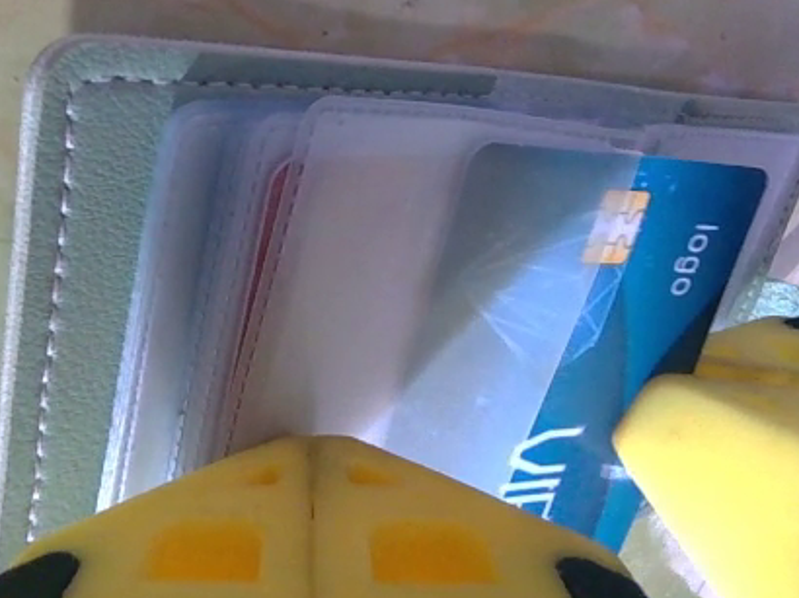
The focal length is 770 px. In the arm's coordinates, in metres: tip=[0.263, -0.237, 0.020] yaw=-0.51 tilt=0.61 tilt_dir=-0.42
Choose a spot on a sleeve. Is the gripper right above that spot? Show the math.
Sleeve: pixel (480, 279)
Spot straight below the gripper: (312, 429)
Error right in the image ~ 0.024 m
Error up in the image ~ 0.015 m
Image right, in the arm's axes = (cos(yaw), sin(yaw)) = (cos(-0.51), sin(-0.51)) = (0.873, -0.488)
Image up, in the arm's axes = (-sin(yaw), cos(yaw)) = (0.488, 0.873)
Move = error right * image right + error up * image up = 0.024 * (0.873, -0.488) + 0.015 * (0.488, 0.873) = (0.028, 0.001) m
Target = tip + move = (0.263, -0.237) + (0.028, 0.001) = (0.291, -0.236) m
Length of the move = sqrt(0.028**2 + 0.001**2) = 0.028 m
Lined up (within 0.02 m)? 0.028 >= 0.02, so no
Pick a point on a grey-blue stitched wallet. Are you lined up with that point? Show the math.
Grey-blue stitched wallet: pixel (55, 308)
Spot straight below the gripper: (312, 429)
Error right in the image ~ -0.027 m
Error up in the image ~ 0.026 m
Image right, in the arm's axes = (cos(yaw), sin(yaw)) = (cos(-0.51), sin(-0.51)) = (0.873, -0.488)
Image up, in the arm's axes = (-sin(yaw), cos(yaw)) = (0.488, 0.873)
Move = error right * image right + error up * image up = -0.027 * (0.873, -0.488) + 0.026 * (0.488, 0.873) = (-0.011, 0.036) m
Target = tip + move = (0.263, -0.237) + (-0.011, 0.036) = (0.252, -0.201) m
Length of the move = sqrt((-0.011)**2 + 0.036**2) = 0.038 m
Lined up (within 0.02 m)? 0.038 >= 0.02, so no
